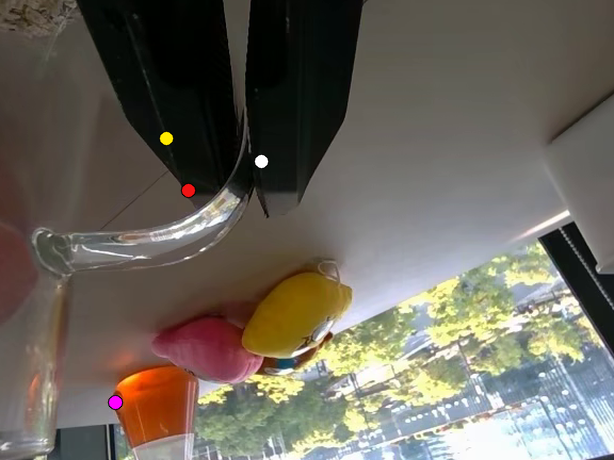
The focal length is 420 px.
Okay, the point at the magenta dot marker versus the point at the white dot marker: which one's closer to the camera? The nearer one is the point at the white dot marker.
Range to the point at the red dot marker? Close to 79 mm.
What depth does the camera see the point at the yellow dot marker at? Around 69 mm.
